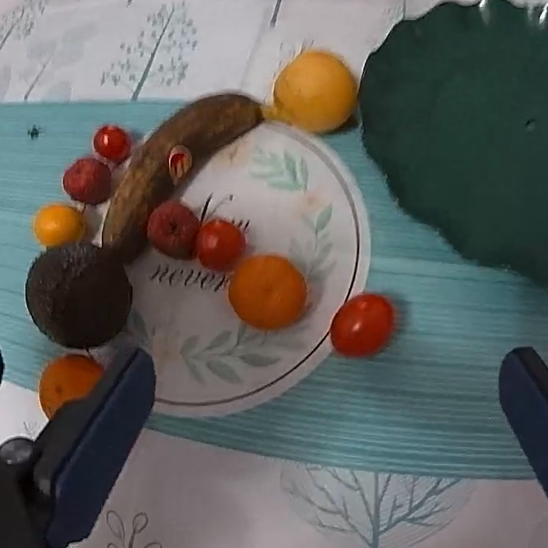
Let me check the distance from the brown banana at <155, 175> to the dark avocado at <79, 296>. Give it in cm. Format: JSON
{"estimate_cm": 9.2}
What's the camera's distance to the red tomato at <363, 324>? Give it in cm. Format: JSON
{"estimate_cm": 22.7}
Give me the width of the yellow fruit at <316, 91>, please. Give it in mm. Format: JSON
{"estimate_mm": 52}
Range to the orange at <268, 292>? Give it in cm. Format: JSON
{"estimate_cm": 23.4}
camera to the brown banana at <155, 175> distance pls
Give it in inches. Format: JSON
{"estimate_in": 10.9}
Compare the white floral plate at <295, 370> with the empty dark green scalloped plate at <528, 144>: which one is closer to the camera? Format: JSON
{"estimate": "white floral plate"}
